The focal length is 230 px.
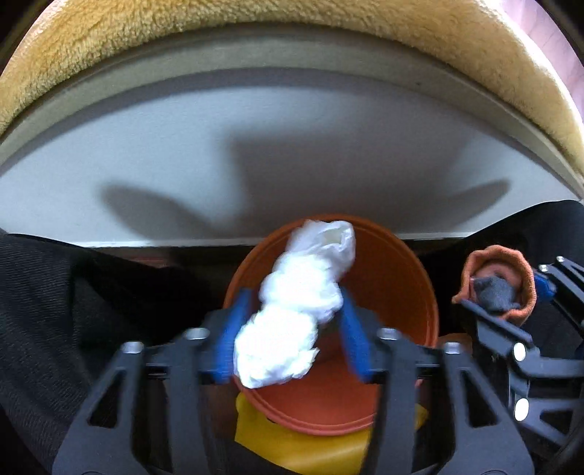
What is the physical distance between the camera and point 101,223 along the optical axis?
26.1cm

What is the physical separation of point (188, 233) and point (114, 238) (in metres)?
0.169

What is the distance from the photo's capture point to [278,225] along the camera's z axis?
12.97 inches

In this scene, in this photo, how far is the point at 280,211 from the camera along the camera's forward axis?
11.28 inches

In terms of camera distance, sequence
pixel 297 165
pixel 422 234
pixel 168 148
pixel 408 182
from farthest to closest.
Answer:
pixel 422 234, pixel 408 182, pixel 297 165, pixel 168 148

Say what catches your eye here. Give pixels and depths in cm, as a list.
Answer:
- crumpled white tissue (295, 311): 9.2 cm
- orange bin (394, 292): 26.7 cm

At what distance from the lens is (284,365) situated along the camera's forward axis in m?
0.080

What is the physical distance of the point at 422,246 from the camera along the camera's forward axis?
442 millimetres

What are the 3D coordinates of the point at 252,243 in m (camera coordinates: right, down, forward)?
(-0.072, 0.010, 0.384)

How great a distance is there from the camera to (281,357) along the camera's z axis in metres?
0.080

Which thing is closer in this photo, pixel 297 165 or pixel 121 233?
pixel 297 165

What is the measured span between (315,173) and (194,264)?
0.325 metres

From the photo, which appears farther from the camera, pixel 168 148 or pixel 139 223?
pixel 139 223

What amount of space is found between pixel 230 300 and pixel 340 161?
0.162 m

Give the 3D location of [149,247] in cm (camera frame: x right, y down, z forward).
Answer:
(-27.9, 1.9, 37.1)

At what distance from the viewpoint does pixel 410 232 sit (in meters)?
0.402

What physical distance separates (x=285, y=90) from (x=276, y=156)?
0.230 feet

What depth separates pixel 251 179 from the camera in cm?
21.5
